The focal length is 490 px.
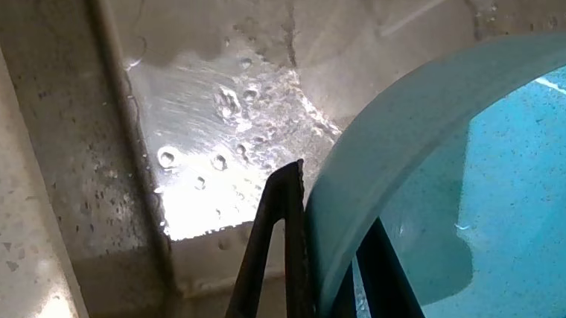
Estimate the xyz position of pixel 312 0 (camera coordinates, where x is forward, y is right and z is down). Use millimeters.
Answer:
(406, 24, -127)

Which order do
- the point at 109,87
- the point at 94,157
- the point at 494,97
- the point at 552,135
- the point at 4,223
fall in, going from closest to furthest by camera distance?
1. the point at 494,97
2. the point at 552,135
3. the point at 4,223
4. the point at 94,157
5. the point at 109,87

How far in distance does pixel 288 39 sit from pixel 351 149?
319 millimetres

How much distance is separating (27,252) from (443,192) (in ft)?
0.48

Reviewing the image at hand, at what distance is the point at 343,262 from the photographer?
8.4cm

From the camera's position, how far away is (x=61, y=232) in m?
0.18

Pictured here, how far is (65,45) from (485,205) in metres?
0.23

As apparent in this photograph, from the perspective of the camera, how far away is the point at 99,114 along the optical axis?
12.33 inches

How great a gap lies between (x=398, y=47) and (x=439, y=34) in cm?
3.9

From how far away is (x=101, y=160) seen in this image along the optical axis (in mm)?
284

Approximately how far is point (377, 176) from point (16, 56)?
162 millimetres

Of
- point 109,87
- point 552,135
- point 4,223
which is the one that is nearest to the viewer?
point 552,135

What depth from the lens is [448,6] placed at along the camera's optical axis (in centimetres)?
43.1

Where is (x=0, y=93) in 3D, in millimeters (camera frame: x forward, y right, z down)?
(167, -99, -23)

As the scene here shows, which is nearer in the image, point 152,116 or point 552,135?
point 552,135

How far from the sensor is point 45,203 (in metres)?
0.18

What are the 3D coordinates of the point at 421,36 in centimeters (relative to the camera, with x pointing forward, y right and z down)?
(43.0, 11.9, -10.4)

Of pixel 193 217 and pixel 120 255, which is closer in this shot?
pixel 120 255

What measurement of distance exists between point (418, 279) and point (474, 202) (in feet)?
0.09

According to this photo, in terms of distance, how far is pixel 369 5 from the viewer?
16.38 inches

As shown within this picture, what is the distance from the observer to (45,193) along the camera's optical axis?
0.18 metres

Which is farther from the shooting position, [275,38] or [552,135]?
[275,38]

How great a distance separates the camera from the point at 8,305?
17.5cm
